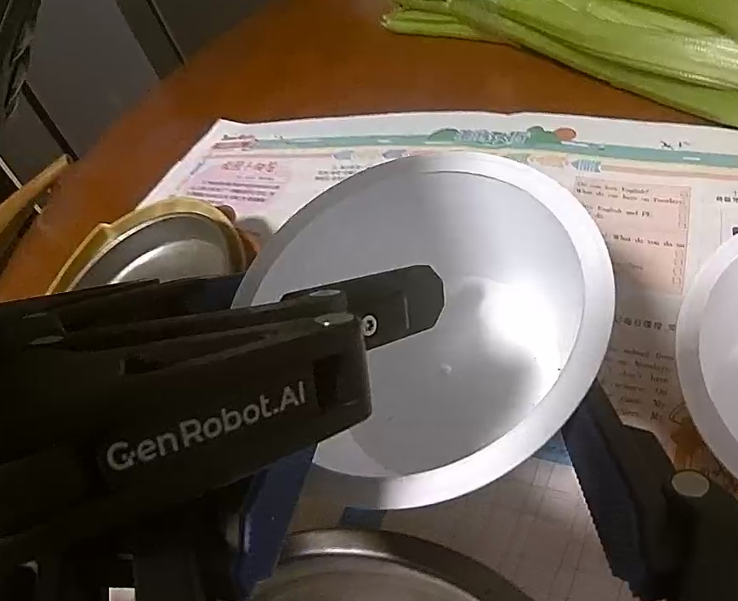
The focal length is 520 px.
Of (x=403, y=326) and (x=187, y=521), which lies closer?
(x=187, y=521)

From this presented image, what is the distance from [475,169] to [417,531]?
4.99 inches

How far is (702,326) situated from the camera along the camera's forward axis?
131 millimetres

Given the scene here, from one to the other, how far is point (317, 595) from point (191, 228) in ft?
0.677

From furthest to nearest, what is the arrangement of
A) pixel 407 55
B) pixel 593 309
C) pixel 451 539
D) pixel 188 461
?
pixel 407 55 → pixel 451 539 → pixel 593 309 → pixel 188 461

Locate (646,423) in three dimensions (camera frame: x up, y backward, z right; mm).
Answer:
(-47, -167, 99)

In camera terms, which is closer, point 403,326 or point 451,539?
point 403,326

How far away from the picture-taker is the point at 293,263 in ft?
0.530

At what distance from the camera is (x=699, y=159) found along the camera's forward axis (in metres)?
0.228

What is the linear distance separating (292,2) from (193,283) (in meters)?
0.649

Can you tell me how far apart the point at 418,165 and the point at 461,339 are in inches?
2.24

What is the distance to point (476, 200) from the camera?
0.515 ft

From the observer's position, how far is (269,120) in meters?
0.423

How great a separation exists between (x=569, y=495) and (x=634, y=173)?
169 millimetres

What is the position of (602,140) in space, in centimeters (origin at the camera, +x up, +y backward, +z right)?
(8.9, -26.2, 13.0)

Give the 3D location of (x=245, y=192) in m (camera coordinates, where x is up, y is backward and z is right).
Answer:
(0.075, -0.360, -0.090)

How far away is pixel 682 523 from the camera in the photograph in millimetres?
66

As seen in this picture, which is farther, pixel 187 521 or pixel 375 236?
pixel 375 236

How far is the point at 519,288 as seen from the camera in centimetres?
16.2

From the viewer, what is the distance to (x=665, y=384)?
0.566ft

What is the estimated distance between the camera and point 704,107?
23.5 centimetres

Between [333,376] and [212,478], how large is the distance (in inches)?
1.02

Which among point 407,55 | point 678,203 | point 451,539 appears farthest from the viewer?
point 407,55
